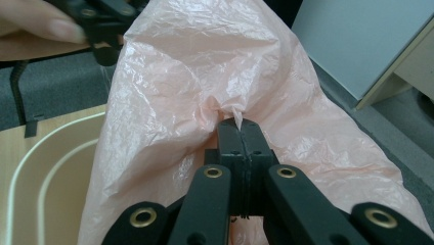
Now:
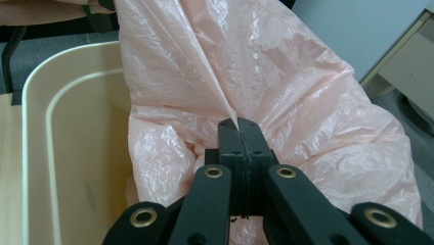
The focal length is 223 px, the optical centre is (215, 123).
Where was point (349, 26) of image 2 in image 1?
[360, 25]
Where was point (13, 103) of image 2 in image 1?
[26, 136]
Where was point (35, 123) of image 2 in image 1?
[23, 219]
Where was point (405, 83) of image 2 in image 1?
[425, 81]
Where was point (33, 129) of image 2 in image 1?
[20, 229]
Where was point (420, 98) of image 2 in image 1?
out of view
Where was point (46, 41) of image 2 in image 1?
[59, 60]
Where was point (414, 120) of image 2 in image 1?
out of view
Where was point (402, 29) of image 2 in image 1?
[418, 25]
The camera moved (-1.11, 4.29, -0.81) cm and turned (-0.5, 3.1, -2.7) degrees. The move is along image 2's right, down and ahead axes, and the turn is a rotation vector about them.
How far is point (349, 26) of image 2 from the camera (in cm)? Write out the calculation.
In image 1: (360, 25)
Lens distortion: small
Corrected for the turn = (360, 25) rotated by (0.5, -3.1, 2.7) degrees = (348, 32)
Parallax in y = 32 - 26 = 6 px, too small to triangulate
Depth: about 130.5 cm
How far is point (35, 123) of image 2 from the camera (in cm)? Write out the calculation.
In image 1: (23, 219)
Lens distortion: small
Corrected for the turn = (23, 219) rotated by (0.5, -3.1, 2.7) degrees = (-3, 212)
Parallax in y = 212 - 123 = 89 px
Pixels from centre = 212 - 123 = 89 px
Depth = (focal length * move down - pixels from centre * move ahead) / parallax = (223 * 4.29 - 89 * (-0.81)) / 89 = (956.67 - (-72.09)) / 89 = 1028.76 / 89 = 11.6 cm
